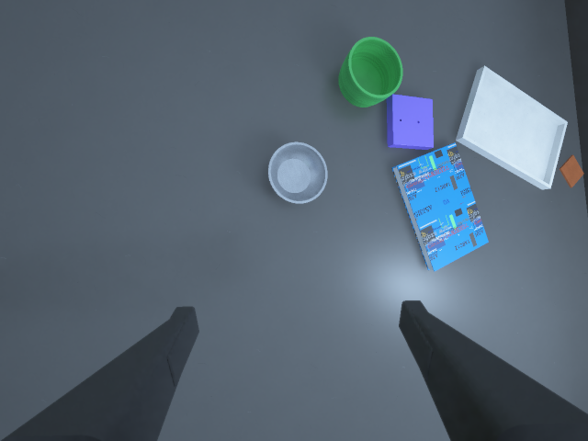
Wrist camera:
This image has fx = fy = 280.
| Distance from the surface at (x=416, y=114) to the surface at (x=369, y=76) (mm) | 107 |
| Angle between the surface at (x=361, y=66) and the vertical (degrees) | 90 |
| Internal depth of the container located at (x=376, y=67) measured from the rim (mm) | 46 |
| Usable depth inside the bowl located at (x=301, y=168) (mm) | 26 |
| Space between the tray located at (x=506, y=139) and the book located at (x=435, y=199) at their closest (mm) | 18 |
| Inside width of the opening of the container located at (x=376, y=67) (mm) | 88 |
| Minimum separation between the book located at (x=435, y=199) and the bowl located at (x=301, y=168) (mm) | 140 |
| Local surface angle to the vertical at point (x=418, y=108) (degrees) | 90 |
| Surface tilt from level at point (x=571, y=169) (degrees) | 0 |
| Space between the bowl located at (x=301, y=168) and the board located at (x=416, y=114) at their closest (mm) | 141 |
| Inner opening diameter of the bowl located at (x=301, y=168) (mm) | 85 |
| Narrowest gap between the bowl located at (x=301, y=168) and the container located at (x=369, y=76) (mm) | 116 |
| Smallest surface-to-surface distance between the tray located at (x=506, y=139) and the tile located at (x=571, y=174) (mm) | 33 |
